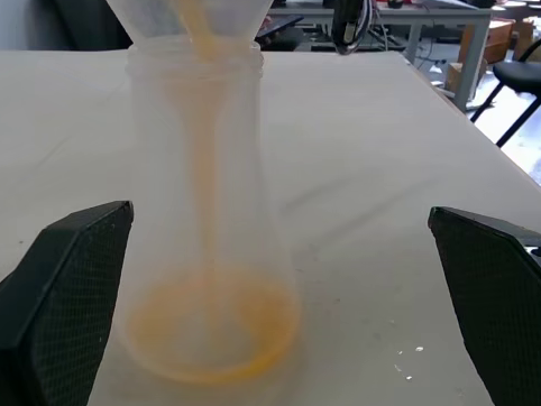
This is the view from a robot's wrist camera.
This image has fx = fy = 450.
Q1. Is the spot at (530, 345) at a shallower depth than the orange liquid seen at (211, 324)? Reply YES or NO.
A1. YES.

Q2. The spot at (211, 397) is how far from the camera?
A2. Its depth is about 0.172 m.

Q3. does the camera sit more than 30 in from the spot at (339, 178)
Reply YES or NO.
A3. NO.

